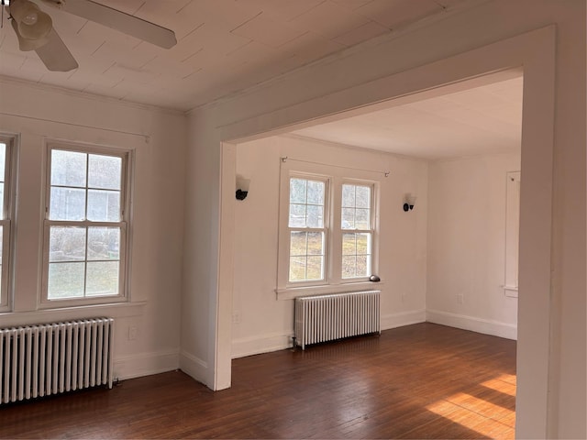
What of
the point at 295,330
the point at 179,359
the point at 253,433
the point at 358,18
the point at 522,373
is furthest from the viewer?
the point at 295,330

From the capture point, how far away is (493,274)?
608 centimetres

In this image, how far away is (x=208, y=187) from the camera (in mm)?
4027

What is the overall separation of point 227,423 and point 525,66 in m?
2.90

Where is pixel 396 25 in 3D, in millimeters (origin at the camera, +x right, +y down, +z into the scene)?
(555, -1048, 2346)

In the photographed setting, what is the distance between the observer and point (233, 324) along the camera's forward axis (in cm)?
479

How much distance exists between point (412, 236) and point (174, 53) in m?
4.88

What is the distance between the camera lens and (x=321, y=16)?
90.0 inches

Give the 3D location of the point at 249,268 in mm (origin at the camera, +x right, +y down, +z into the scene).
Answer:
(-499, 540, 4895)

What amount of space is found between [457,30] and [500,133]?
307cm

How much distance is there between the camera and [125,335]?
404cm

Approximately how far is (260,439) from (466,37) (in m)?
2.73

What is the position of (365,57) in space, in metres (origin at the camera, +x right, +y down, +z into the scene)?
(0.43, -0.97, 2.61)

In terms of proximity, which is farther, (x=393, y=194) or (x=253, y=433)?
(x=393, y=194)

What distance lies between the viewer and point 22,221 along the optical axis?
11.6 feet

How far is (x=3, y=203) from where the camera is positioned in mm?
3523

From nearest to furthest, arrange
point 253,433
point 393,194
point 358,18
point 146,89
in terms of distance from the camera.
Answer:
point 358,18 → point 253,433 → point 146,89 → point 393,194

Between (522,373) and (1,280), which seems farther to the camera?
(1,280)

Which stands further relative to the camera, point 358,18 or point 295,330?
point 295,330

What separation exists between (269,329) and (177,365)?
3.78ft

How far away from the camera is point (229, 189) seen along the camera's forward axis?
3.93m

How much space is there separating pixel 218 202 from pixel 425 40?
7.29 ft

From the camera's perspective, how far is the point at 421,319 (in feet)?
22.4
